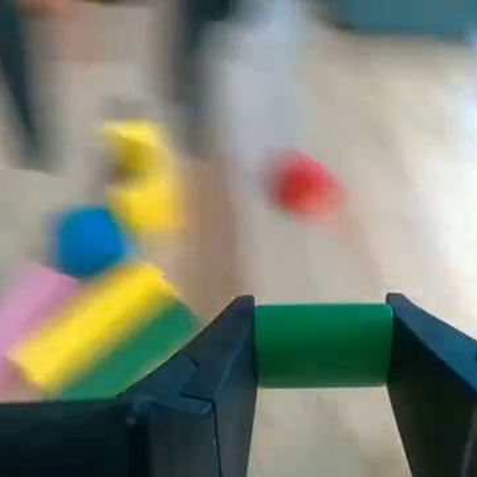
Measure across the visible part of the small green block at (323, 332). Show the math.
Actual span: about 1.9 cm
Edge pixels: (323, 303), (325, 387)
Span in pixels = sqrt((325 - 323)^2 + (387 - 303)^2) = 84 px
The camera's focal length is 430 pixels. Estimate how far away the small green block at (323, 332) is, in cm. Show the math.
Depth = focal length * actual span / span in pixels = 430 * 1.9 / 84 = 9.7 cm
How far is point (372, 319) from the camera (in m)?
0.093
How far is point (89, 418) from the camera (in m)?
0.036
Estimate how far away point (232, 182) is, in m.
0.288
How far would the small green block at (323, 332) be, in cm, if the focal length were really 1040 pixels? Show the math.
Depth = focal length * actual span / span in pixels = 1040 * 1.9 / 84 = 23.5 cm
